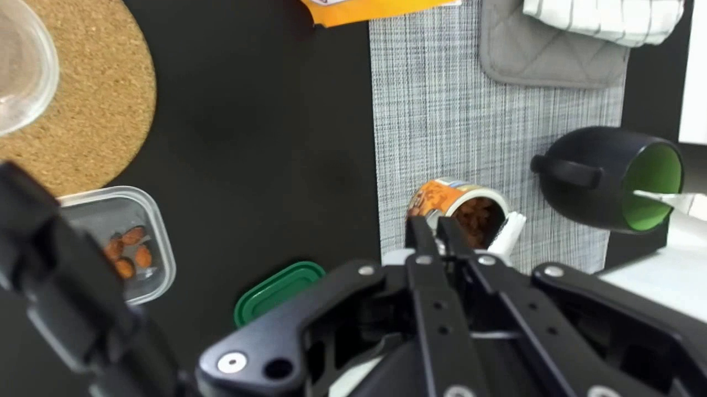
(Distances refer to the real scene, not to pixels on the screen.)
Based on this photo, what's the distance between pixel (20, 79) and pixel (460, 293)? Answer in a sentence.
The distance is about 298 millimetres.
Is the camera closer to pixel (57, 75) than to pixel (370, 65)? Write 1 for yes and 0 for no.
1
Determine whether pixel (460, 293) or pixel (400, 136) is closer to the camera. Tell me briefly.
Pixel (460, 293), it seems.
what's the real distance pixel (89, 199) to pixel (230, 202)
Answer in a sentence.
It's about 100 millimetres.
